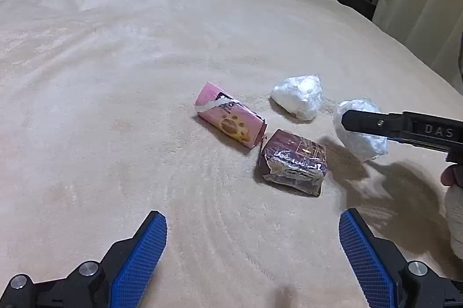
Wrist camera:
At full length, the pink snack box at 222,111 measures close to 66 millimetres.
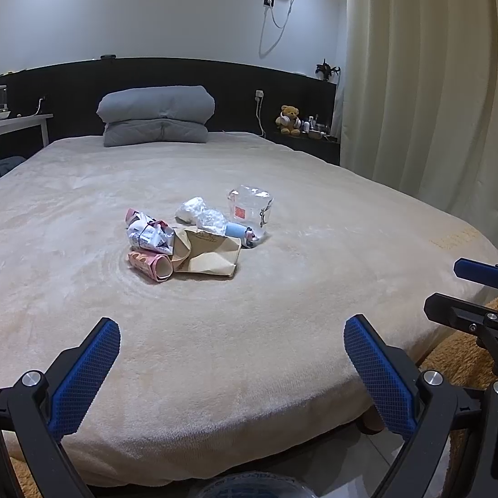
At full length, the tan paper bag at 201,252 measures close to 82 millimetres.
